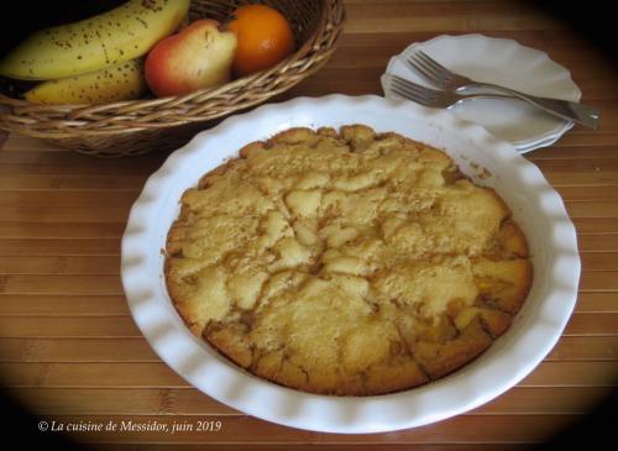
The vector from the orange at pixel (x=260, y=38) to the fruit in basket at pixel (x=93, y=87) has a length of 13.7 cm.
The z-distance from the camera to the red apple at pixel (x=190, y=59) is 67.8 cm.
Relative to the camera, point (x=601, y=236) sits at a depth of 66.3 cm.
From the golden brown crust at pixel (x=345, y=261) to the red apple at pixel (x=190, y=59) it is 20.6 cm.
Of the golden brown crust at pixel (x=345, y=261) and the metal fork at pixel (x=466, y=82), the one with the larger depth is the metal fork.
